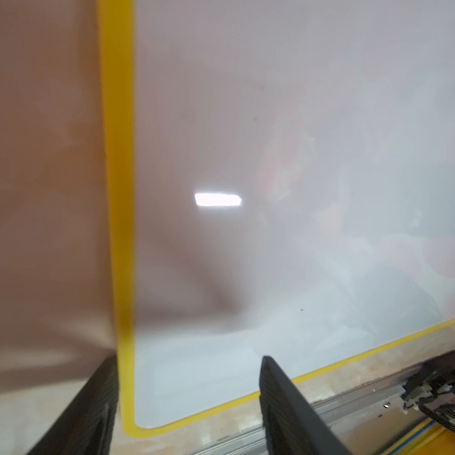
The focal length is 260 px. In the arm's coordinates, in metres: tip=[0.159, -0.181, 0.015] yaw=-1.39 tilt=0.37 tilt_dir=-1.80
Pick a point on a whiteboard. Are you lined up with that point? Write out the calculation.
Whiteboard: at (332, 158)
Spot straight below the gripper: (183, 343)
Offset right in the picture ≈ 0.044 m
Offset up in the picture ≈ 0.068 m
Picture right, in the arm's axes = (cos(yaw), sin(yaw)) = (cos(-1.39), sin(-1.39)) = (0.180, -0.984)
Picture up, in the arm's axes = (-sin(yaw), cos(yaw)) = (0.984, 0.180)
Move = offset right * picture right + offset up * picture up = 0.044 * (0.180, -0.984) + 0.068 * (0.984, 0.180) = (0.075, -0.031) m
Target = tip + move = (0.159, -0.181) + (0.075, -0.031) = (0.234, -0.212) m
Distance to move = sqrt(0.075^2 + (-0.031)^2) = 0.081 m
Lined up (within 0.02 m)? 0.081 >= 0.02, so no
